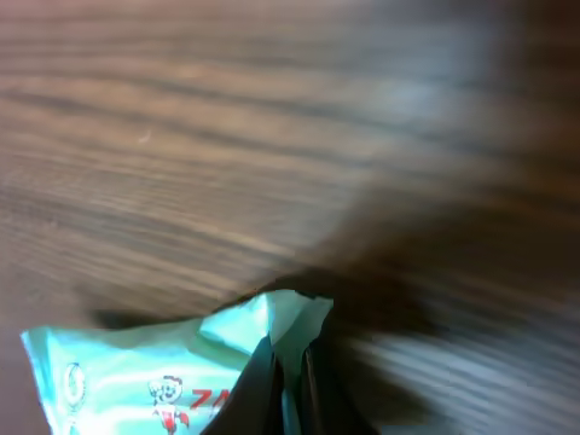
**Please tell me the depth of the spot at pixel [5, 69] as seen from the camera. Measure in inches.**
4 in

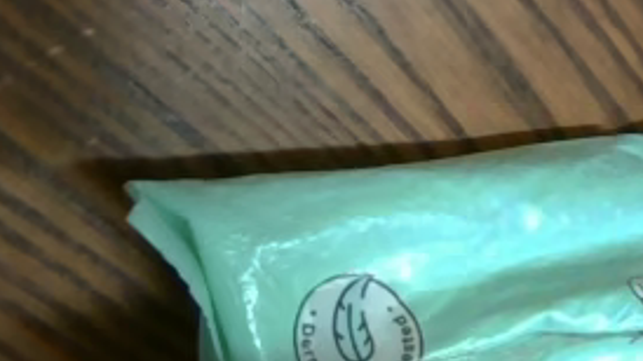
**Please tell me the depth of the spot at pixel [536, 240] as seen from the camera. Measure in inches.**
4 in

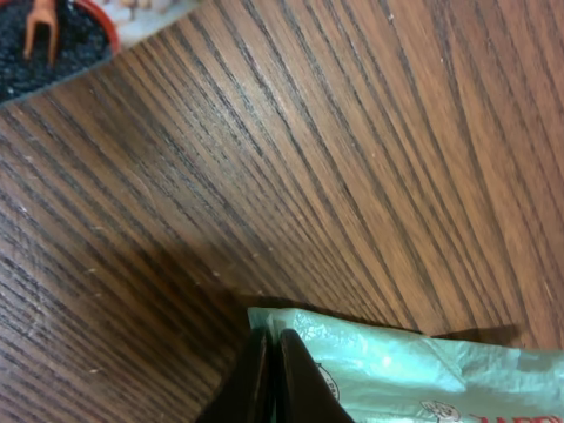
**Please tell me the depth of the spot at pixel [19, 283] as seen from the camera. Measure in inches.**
3 in

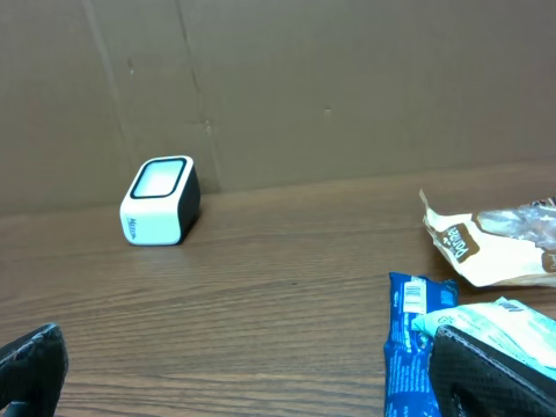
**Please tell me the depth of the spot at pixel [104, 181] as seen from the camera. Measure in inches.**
26 in

